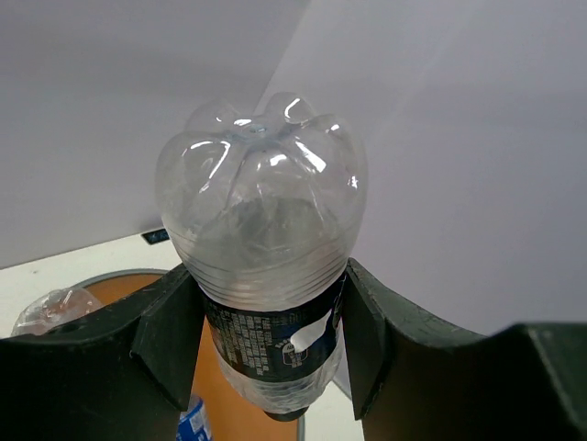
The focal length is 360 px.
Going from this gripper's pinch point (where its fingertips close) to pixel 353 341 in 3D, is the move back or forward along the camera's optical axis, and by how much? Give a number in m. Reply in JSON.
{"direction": "back", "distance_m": 0.036}

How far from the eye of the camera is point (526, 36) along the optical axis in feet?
1.527

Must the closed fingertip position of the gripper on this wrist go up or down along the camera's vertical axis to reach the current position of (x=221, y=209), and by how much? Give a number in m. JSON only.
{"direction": "up", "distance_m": 0.021}

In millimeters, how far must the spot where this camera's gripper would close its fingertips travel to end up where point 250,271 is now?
47

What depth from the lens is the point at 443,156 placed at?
1.858 ft

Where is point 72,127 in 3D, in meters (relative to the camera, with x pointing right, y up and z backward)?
(-0.279, 0.126, -0.467)

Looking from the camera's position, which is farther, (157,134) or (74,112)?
(157,134)

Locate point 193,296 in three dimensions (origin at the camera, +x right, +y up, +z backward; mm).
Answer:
(-32, -24, -122)

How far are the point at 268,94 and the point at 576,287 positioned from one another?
0.603 m

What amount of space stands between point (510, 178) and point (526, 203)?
0.041 metres

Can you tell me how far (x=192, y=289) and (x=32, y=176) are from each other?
474 millimetres

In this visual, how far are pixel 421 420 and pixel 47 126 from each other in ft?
1.700

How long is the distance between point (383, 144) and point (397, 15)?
0.199 metres

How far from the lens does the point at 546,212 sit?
19.36 inches

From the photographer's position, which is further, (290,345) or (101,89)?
(101,89)

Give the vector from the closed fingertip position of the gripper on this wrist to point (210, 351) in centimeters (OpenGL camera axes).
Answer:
(-8.1, -12.8, -25.8)

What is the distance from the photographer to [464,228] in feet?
1.872

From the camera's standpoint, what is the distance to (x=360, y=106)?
24.65 inches

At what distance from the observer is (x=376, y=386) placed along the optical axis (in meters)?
0.085

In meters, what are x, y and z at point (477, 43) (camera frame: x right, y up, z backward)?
(0.268, 0.252, -0.499)

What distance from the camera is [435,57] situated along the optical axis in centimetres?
53.9

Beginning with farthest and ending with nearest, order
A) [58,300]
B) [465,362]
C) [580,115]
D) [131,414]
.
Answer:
[580,115]
[58,300]
[131,414]
[465,362]

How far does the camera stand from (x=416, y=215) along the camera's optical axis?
611mm

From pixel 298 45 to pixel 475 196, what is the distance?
41.0 centimetres

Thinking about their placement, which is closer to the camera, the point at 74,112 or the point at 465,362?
the point at 465,362

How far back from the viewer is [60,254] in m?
0.608

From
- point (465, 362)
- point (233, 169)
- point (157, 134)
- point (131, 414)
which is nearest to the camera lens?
point (465, 362)
